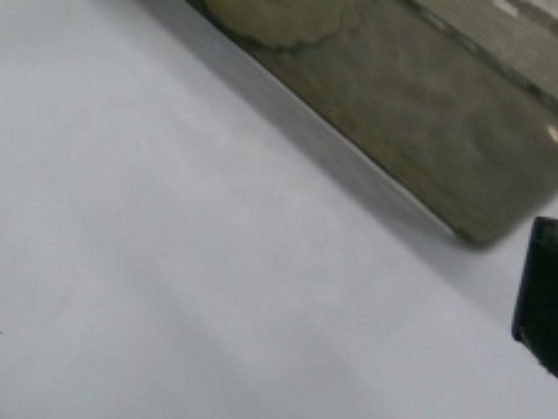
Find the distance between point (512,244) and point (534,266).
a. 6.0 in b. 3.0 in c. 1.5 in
a.
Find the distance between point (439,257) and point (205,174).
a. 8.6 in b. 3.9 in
b.
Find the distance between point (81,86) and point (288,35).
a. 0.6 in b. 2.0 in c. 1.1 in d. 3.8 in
d.
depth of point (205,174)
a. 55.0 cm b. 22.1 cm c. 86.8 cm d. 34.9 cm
b.
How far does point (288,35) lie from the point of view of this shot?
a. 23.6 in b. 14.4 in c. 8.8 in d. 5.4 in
c.
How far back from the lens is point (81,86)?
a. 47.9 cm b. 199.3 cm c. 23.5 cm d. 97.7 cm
c.
